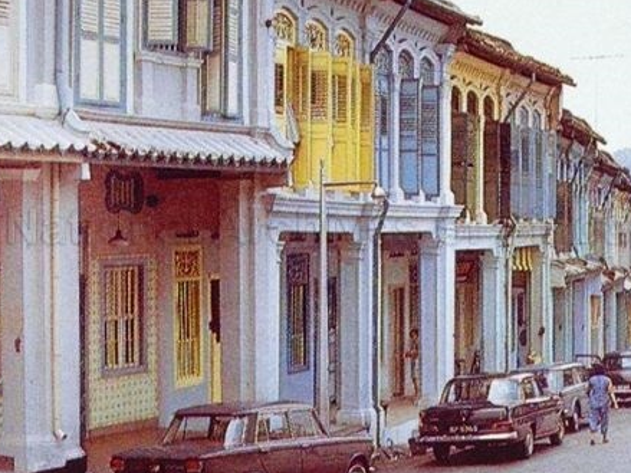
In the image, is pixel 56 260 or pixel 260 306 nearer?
pixel 56 260

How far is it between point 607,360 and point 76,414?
73.6 feet

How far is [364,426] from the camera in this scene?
1012 inches

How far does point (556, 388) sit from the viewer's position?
28.2 metres

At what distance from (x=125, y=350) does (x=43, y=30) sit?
7012 mm

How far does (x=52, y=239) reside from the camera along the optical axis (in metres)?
17.3

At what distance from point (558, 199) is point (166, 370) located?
19138 mm

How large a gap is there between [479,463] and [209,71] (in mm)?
8098

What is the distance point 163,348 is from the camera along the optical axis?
2373 centimetres

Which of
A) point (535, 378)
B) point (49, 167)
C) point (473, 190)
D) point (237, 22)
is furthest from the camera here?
point (473, 190)

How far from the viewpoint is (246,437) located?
1687 centimetres

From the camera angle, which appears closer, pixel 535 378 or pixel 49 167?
pixel 49 167

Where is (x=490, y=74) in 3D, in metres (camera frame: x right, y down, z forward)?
(4.21, -3.90, 34.13)

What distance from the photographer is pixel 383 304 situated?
32.2 m

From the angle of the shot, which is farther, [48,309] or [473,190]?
[473,190]

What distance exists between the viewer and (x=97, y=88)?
723 inches

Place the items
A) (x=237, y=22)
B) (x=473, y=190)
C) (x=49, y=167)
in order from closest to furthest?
1. (x=49, y=167)
2. (x=237, y=22)
3. (x=473, y=190)

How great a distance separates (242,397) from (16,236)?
555 cm

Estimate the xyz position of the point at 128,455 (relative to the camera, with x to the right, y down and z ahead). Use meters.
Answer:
(-2.14, 2.50, 16.42)

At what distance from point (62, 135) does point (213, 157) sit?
8.55 ft

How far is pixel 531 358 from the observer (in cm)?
3912

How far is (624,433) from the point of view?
28.7 metres

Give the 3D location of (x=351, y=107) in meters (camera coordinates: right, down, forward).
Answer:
(0.62, -2.22, 24.46)
